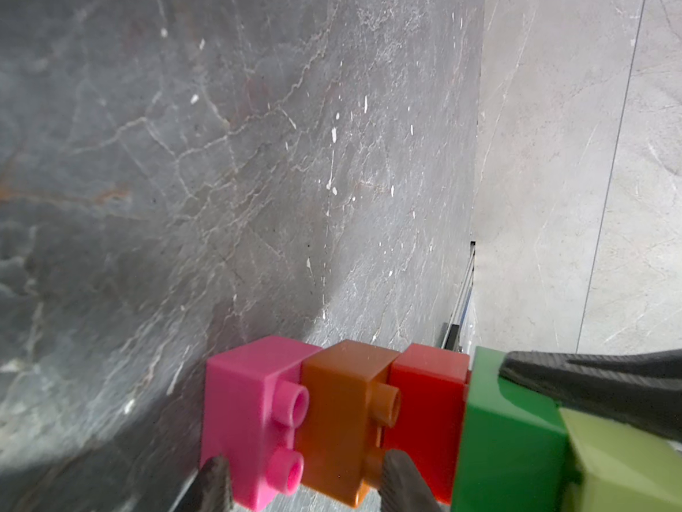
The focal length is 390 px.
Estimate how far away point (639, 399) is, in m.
0.084
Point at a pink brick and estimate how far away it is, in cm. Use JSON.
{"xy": [254, 396], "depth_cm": 9.2}
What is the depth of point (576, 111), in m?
0.559
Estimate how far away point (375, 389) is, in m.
0.096
